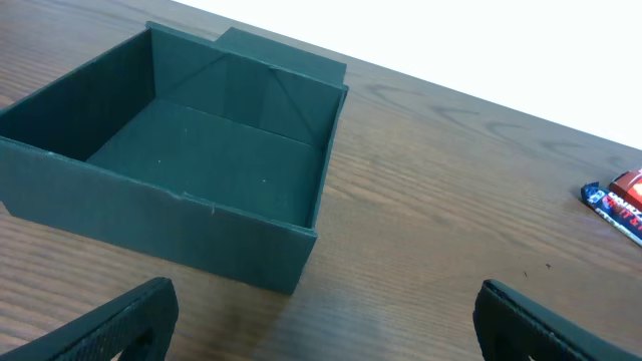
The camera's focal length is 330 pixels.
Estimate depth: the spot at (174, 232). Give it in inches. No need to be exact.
8
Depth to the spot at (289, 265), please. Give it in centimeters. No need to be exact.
21
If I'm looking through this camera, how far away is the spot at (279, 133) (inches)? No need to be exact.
14
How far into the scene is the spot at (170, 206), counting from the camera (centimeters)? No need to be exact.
19
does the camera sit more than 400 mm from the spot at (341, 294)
no
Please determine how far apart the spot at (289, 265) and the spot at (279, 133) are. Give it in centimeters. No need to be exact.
19
